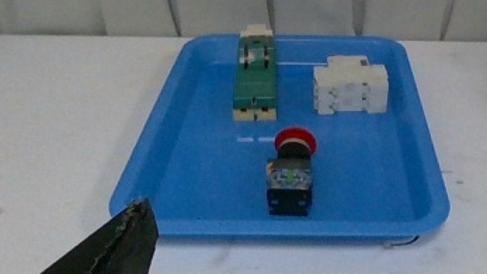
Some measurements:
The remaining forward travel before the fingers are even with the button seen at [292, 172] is 29.2 cm.
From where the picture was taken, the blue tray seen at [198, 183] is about 49.7 cm away.
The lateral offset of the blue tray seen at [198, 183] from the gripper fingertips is 11.8 cm to the left.
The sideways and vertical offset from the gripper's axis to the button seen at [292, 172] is 3.3 cm to the left and 22.1 cm down.
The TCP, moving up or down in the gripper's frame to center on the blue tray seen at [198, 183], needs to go 25.0 cm down.
